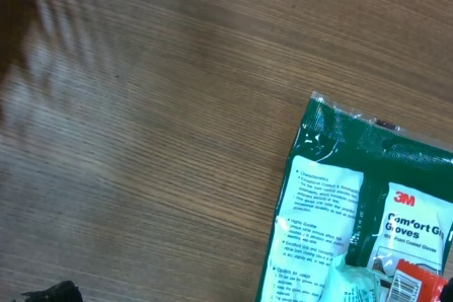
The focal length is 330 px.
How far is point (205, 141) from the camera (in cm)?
23.2
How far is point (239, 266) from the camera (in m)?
0.226
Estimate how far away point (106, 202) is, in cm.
21.6
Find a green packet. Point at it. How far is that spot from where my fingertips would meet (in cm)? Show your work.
Where the fingertips would meet: at (266, 299), depth: about 9.5 cm
Green packet: at (368, 207), depth: about 22.9 cm
Ahead = object depth - fingertip depth = 22.9 - 9.5 = 13.4 cm
Right of the fingertips: about 6.9 cm
Down from the fingertips: about -1.7 cm
Distance = sqrt(ahead^2 + right^2 + down^2) = sqrt(13.4^2 + 6.9^2 + (-1.7)^2) = 15.2 cm
